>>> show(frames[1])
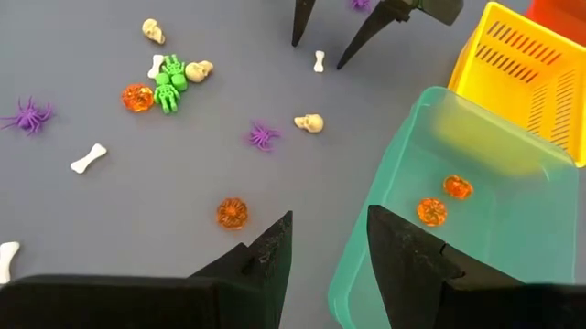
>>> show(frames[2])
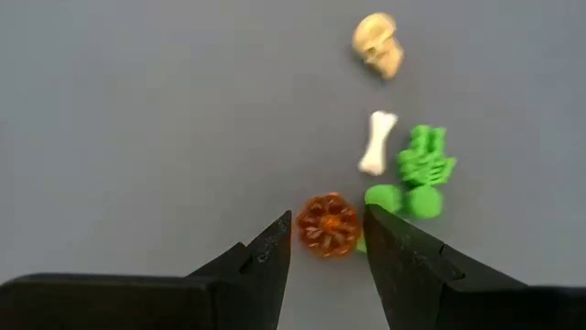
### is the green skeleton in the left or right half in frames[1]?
left

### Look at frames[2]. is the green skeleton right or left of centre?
right

